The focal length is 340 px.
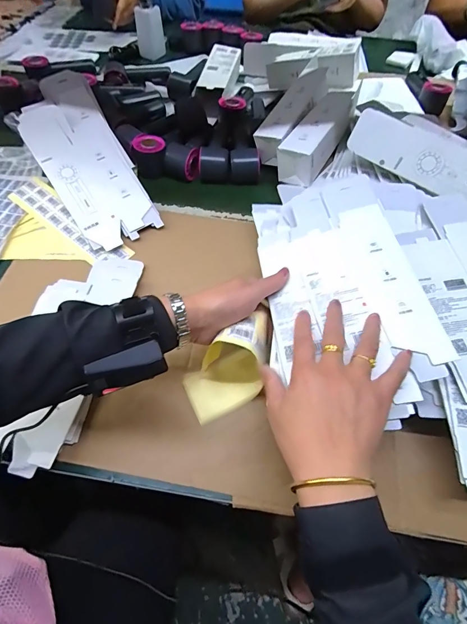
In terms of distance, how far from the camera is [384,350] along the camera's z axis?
0.354 m

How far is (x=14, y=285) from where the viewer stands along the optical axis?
531 mm

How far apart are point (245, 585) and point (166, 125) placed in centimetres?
113.5

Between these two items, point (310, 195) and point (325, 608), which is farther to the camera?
point (310, 195)

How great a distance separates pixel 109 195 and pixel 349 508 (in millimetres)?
544

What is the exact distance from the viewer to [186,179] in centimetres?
65.7

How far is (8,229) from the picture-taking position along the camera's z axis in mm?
561

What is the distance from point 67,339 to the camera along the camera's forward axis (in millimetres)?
309

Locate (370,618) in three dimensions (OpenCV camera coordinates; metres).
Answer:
(0.083, 0.187, 0.210)

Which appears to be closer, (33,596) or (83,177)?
(33,596)

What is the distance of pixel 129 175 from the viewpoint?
0.587 metres

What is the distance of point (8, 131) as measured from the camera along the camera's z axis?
70.7 centimetres

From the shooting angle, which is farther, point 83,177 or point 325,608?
point 83,177

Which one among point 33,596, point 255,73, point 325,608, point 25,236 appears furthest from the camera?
point 255,73

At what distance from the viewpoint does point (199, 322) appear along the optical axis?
361mm

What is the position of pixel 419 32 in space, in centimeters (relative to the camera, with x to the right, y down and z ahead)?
(51.9, -77.8, 95.9)

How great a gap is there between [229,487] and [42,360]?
239mm

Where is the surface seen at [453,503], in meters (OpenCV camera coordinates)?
(0.244, 0.212, 0.381)

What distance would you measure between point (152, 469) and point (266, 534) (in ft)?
2.332

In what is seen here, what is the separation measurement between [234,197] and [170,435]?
464 millimetres

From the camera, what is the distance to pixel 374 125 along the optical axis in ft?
1.686

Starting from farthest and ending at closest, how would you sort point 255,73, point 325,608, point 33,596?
point 255,73 → point 33,596 → point 325,608

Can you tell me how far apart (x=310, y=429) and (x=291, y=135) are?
496 millimetres
